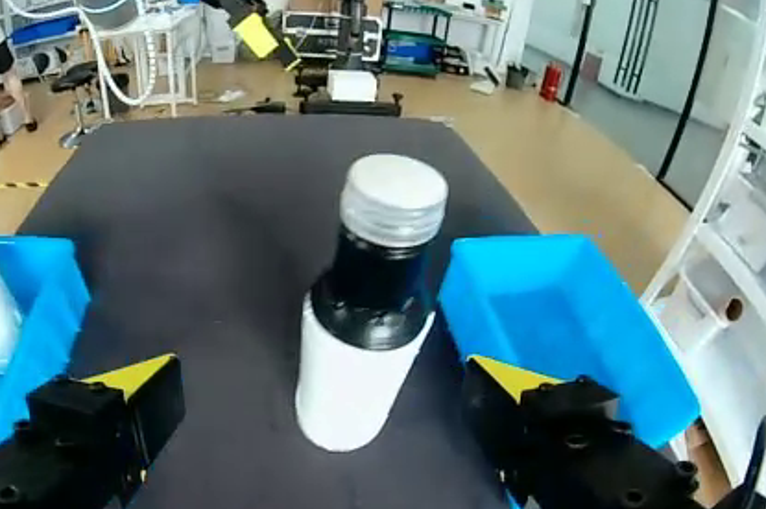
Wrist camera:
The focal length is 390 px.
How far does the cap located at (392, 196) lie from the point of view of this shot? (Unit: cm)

The camera is 14.1 cm from the cap located at (392, 196).

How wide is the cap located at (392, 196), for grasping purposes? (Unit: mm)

39 mm, roughly.

